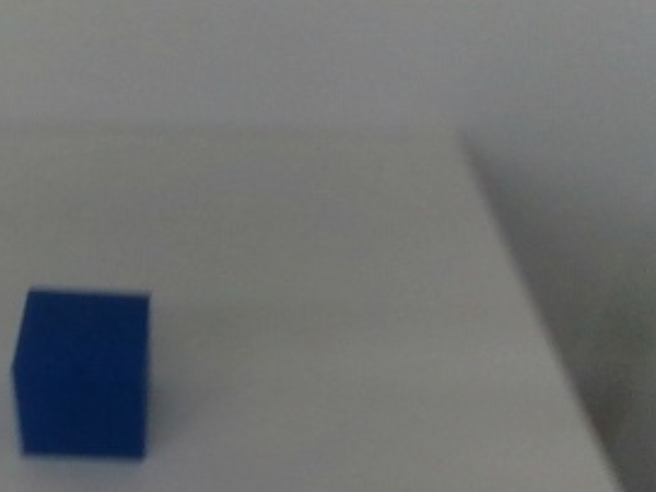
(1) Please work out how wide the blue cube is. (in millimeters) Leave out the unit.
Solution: 51
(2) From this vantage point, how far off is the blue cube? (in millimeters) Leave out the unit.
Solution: 415
